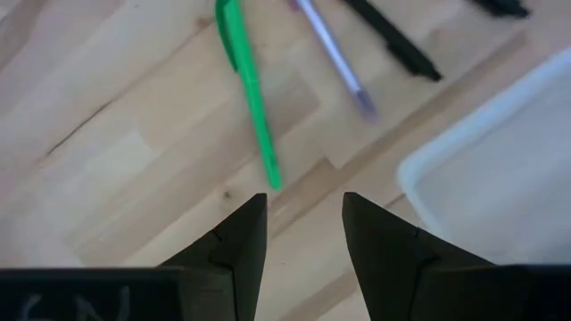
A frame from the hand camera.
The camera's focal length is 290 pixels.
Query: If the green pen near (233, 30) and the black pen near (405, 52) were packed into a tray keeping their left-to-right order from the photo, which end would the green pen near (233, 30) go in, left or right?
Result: left
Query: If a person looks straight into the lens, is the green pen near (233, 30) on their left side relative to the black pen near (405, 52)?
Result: no
